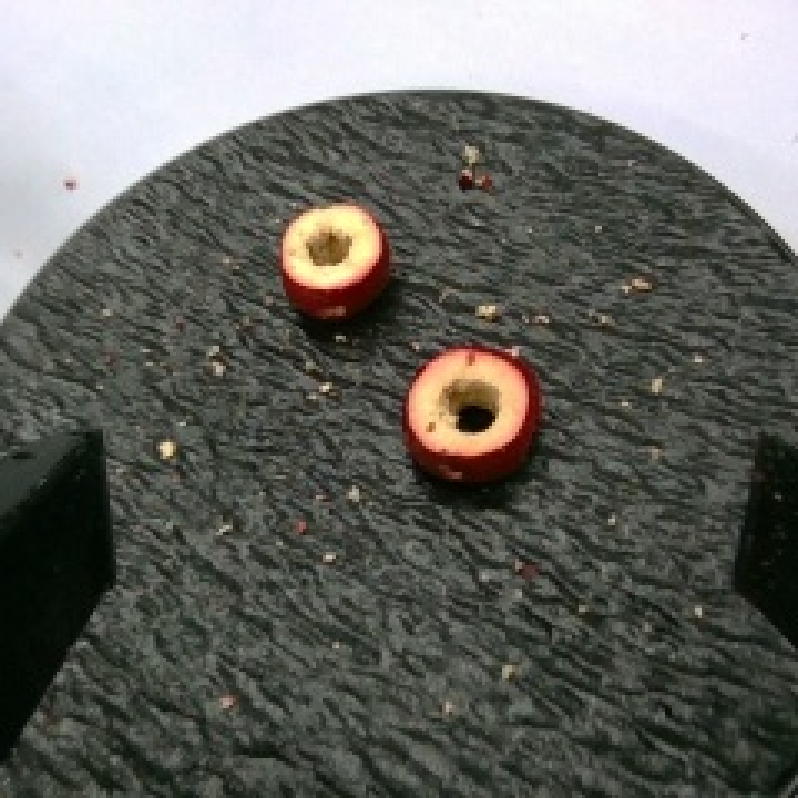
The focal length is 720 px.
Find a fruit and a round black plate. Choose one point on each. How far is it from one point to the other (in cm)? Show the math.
Fruit: at (473, 390), depth: about 15.7 cm
Round black plate: at (370, 633), depth: about 15.3 cm
Gap across the image: about 5.6 cm
Depth gap = 15.7 - 15.3 = 0.4 cm
Total distance = sqrt(gap across the image^2 + depth gap^2) = sqrt(5.6^2 + 0.4^2) = 5.6 cm
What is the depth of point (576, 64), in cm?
23.5
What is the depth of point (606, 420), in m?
0.164
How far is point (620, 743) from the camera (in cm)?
12.9
